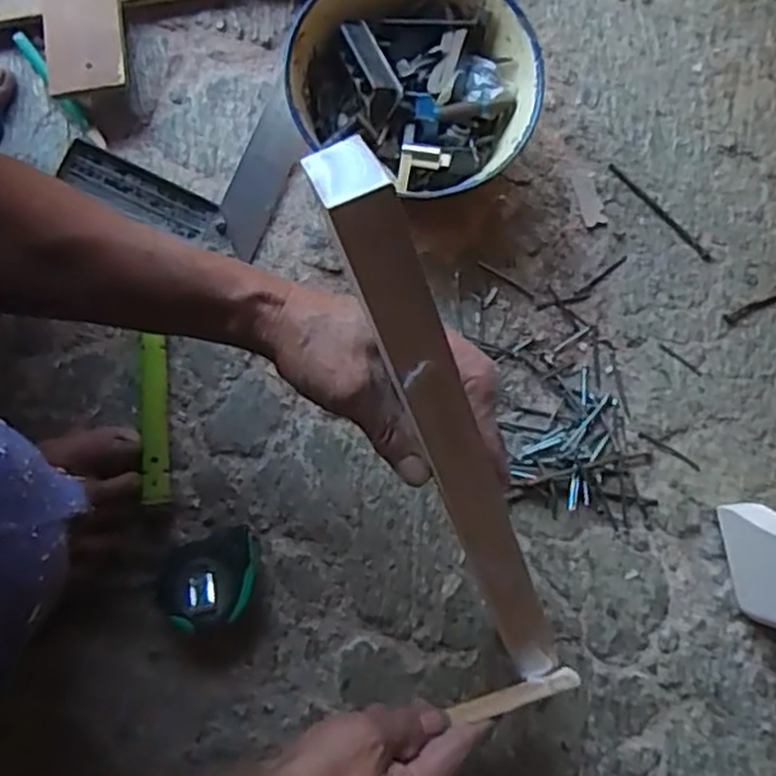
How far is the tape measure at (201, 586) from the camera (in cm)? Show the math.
Endpoints: (212, 532), (211, 630)
Actual size ≈ 7.1 cm
Size in the image = √((212 − 211)² + (630 − 532)²) = 98 px
Focal length ≈ 750 px
Depth = focal length × actual size / size in the image = 750 × 7.1 / 98 = 54.3 cm
